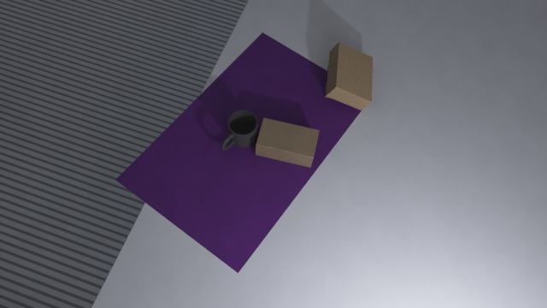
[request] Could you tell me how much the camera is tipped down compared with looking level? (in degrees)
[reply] 62
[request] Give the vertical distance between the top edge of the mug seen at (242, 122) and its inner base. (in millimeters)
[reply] 57
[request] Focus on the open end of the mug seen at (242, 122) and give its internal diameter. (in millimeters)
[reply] 66
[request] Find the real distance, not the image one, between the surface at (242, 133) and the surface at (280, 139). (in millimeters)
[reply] 112
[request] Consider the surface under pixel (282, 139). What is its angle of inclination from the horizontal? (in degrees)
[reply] 0
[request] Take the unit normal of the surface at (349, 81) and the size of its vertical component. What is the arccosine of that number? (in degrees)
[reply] 23
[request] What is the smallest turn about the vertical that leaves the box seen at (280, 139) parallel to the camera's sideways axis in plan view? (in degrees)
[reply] 13
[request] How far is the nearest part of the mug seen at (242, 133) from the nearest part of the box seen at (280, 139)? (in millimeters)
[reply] 8
